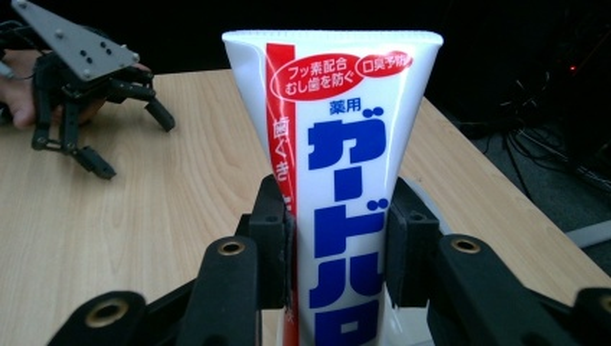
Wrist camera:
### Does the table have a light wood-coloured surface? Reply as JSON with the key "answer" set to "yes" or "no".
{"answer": "yes"}

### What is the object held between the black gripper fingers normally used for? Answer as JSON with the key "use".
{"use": "cleaning teeth"}

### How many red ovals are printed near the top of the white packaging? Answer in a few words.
Two red ovals

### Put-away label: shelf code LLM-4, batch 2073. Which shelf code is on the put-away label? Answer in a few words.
LLM-4

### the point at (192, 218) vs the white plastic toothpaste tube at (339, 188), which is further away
Comparing how far the point at (192, 218) and the white plastic toothpaste tube at (339, 188) are from the camera, the farther is the point at (192, 218).

